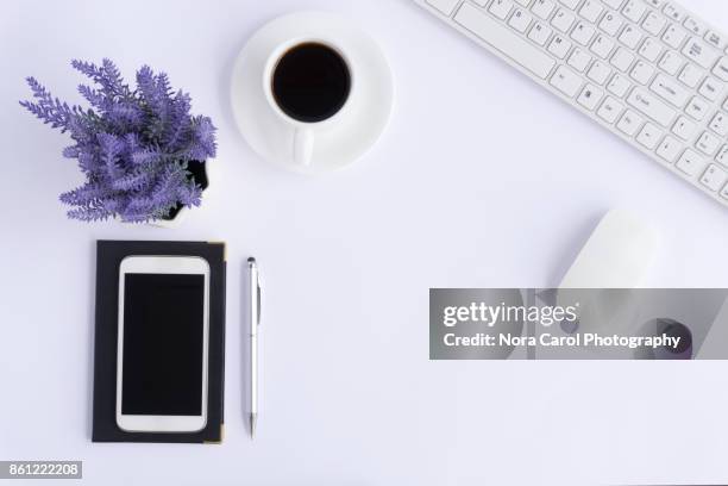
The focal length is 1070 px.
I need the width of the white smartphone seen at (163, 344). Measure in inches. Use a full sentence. The breadth of the white smartphone seen at (163, 344) is about 2.9 inches.
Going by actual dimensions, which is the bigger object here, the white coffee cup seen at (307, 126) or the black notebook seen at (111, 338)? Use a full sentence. Of the two objects, the white coffee cup seen at (307, 126) and the black notebook seen at (111, 338), the larger is the black notebook.
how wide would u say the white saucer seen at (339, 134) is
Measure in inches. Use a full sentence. Width-wise, the white saucer seen at (339, 134) comes in at 5.1 inches.
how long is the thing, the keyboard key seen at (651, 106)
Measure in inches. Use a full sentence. The estimate for the length of the keyboard key seen at (651, 106) is 1.5 inches.
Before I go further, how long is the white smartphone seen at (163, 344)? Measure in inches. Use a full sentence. The longest side of the white smartphone seen at (163, 344) is approximately 5.7 inches.
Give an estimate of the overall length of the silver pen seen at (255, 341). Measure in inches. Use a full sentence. The object referred to as the silver pen seen at (255, 341) is roughly 5.8 inches long.
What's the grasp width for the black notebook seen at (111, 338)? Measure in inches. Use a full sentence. The estimated width of the black notebook seen at (111, 338) is 4.2 inches.
